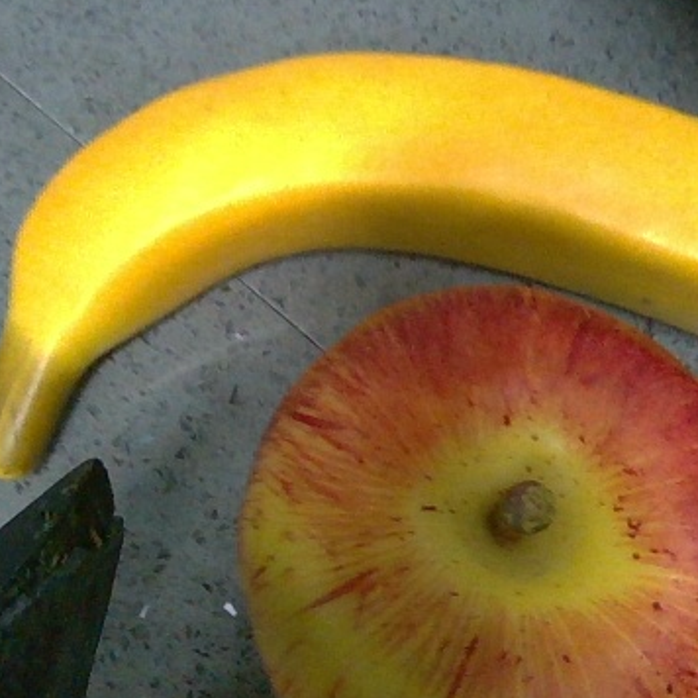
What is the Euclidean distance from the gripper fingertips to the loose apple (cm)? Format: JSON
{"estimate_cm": 1.6}
